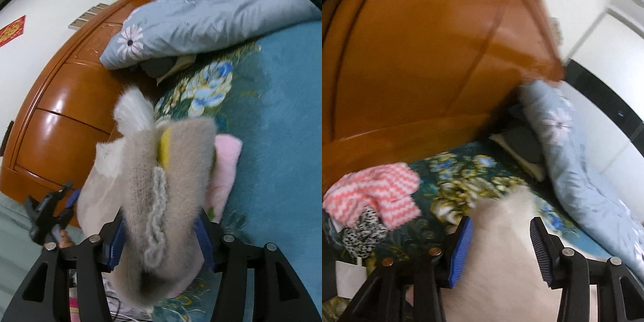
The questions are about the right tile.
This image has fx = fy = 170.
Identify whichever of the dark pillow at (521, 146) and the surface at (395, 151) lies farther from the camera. dark pillow at (521, 146)
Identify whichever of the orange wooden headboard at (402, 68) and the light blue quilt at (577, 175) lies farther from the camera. light blue quilt
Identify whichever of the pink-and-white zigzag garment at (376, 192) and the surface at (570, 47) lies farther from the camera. surface at (570, 47)
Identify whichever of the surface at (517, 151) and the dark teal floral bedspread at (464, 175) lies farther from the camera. surface at (517, 151)
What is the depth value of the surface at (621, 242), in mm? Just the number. 487
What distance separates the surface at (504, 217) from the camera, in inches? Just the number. 7.0
